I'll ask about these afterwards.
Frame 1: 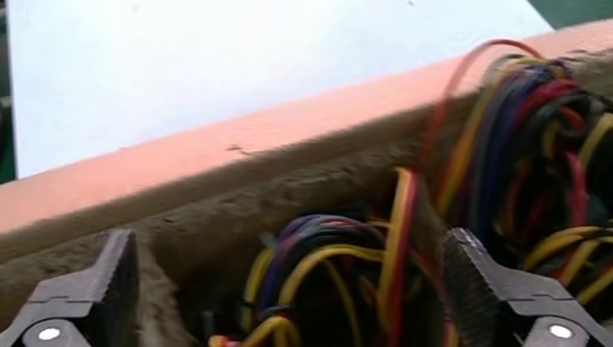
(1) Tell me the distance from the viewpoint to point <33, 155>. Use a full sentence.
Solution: From the lens, point <33, 155> is about 19.9 inches away.
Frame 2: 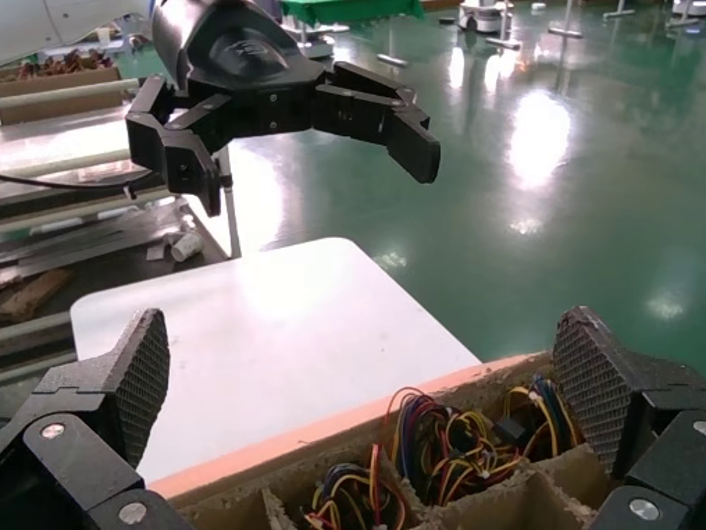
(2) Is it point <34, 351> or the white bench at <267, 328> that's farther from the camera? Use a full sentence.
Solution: As for point <34, 351> and the white bench at <267, 328>, the farther away is point <34, 351>.
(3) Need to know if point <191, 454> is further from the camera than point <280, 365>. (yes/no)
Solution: no
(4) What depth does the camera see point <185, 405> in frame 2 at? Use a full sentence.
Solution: From the lens, point <185, 405> in frame 2 is about 32.3 inches away.
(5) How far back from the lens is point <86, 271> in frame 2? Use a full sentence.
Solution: From where the picture was taken, point <86, 271> in frame 2 is about 64.9 inches away.
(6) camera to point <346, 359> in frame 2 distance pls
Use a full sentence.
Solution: The camera sees point <346, 359> in frame 2 at a depth of 35.3 inches.
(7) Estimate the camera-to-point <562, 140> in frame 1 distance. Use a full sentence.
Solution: The camera is separated from point <562, 140> in frame 1 by 8.2 inches.
